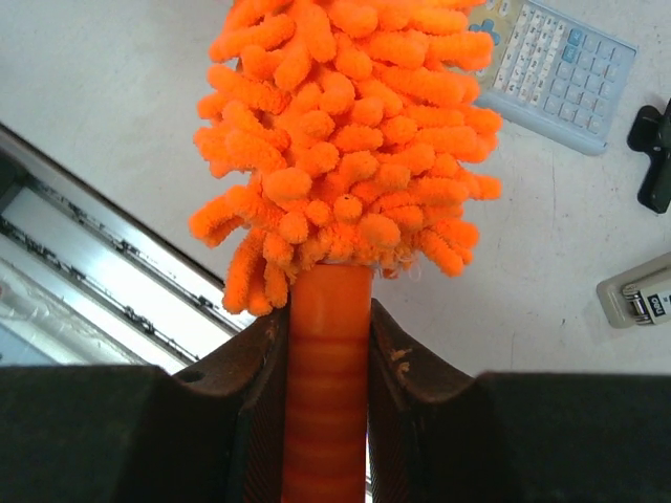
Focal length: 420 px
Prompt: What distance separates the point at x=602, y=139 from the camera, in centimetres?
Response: 27.0

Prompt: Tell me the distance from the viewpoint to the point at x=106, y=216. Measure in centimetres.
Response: 25.0

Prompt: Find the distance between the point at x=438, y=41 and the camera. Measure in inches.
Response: 4.5

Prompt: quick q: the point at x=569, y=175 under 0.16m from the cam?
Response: no

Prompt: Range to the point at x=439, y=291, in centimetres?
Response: 26.6

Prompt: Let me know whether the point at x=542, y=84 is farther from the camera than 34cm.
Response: no

